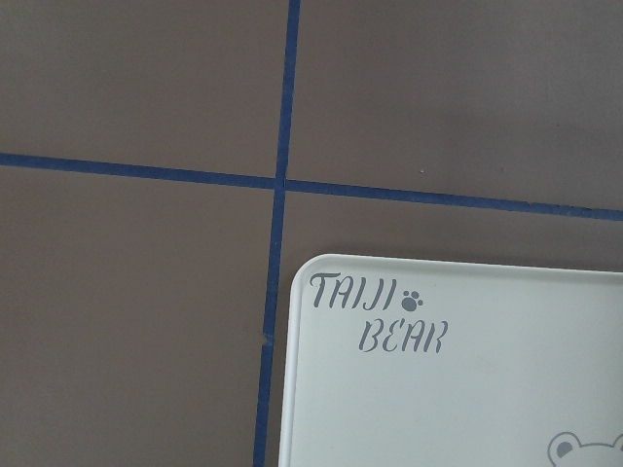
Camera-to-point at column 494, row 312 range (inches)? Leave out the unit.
16.5

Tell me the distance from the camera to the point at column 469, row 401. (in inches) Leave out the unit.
16.3

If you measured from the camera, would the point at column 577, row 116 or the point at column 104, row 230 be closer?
point at column 104, row 230

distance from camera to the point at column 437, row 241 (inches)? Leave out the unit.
16.3

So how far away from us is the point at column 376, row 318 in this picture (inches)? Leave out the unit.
15.9

